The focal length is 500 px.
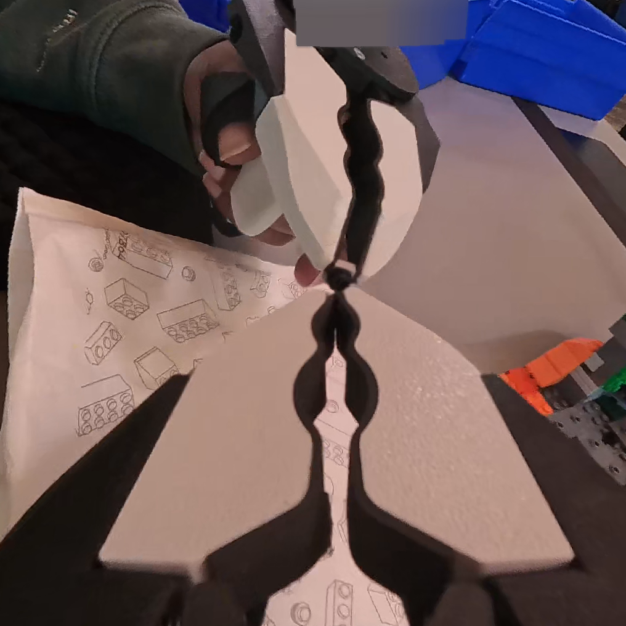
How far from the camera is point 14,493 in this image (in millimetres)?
131

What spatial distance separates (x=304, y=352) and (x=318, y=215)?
0.057 m

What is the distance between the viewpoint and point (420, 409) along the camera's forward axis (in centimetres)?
8.6

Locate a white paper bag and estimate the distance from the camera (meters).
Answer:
(78, 312), 0.182 meters

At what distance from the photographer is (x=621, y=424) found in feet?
0.935

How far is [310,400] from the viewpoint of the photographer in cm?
9.6

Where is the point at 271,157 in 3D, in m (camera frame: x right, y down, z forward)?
(-0.012, -0.048, 0.158)

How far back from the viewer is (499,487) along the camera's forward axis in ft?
0.234

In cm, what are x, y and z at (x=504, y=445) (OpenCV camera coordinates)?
(3.1, 2.2, 7.8)

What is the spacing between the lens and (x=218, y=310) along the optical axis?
24.0 cm

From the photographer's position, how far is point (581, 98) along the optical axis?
689mm

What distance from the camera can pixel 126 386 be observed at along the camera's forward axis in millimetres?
190
